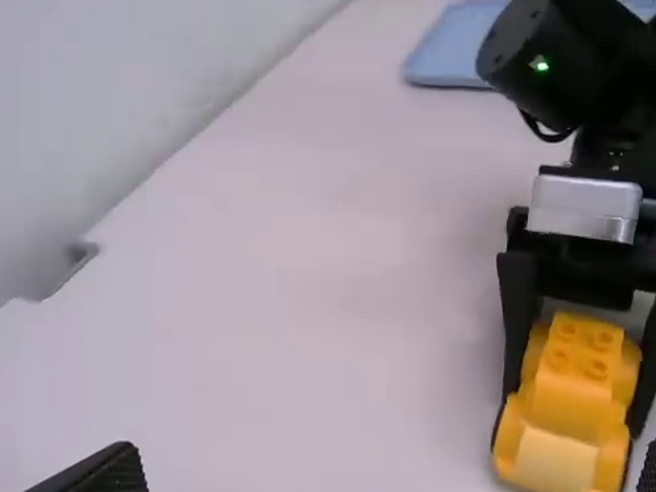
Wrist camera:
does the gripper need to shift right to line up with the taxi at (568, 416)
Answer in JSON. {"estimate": true}
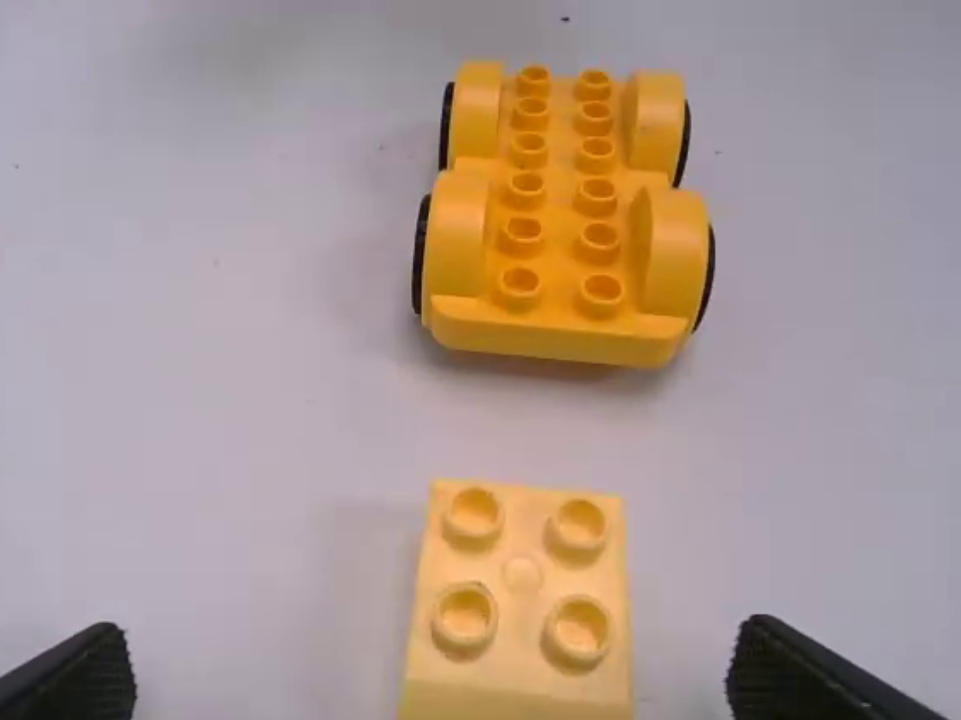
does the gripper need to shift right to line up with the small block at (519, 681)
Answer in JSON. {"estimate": true}
